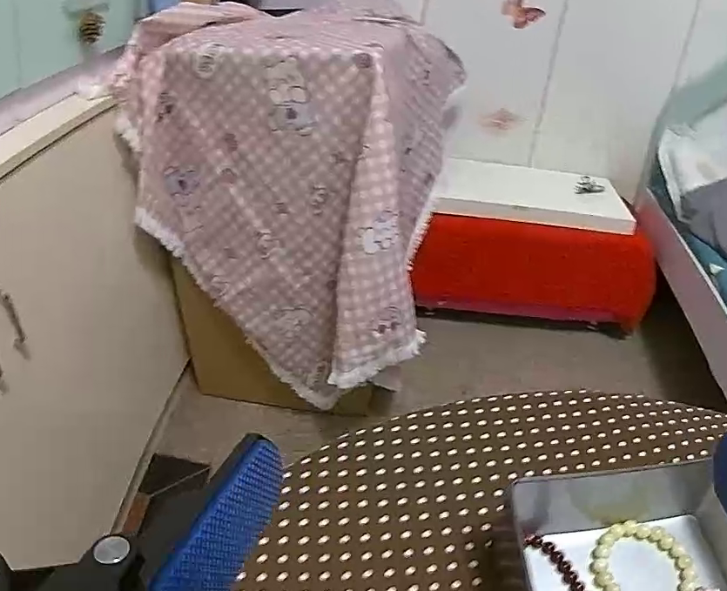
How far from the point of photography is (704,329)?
1057mm

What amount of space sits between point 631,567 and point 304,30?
997 mm

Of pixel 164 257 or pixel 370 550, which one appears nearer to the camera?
pixel 370 550

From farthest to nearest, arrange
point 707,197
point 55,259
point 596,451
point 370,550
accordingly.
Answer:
point 707,197 → point 55,259 → point 596,451 → point 370,550

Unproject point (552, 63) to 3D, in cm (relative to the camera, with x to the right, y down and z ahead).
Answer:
(51.6, -67.6, 137.7)

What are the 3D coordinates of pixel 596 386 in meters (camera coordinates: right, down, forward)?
(0.611, 0.246, 1.319)

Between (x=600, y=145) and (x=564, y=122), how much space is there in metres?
0.14

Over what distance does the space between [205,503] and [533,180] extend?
153.2 cm

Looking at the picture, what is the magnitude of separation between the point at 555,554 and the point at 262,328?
86.3 cm

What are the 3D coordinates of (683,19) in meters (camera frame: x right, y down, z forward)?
(0.885, -0.821, 1.209)

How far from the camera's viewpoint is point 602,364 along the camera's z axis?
1387 millimetres

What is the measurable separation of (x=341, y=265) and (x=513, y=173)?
81.8cm

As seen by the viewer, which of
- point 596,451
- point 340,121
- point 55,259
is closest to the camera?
point 596,451

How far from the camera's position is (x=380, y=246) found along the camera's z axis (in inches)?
34.96

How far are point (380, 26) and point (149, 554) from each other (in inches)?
44.24

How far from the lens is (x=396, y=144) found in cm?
94.0

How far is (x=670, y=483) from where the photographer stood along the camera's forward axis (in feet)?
0.81

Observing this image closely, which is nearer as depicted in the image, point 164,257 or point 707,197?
point 164,257

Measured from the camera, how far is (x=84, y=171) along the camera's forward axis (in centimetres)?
77.0

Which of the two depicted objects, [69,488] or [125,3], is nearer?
[69,488]

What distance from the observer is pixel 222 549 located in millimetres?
88

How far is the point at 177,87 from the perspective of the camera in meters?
0.86

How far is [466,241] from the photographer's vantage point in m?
1.36
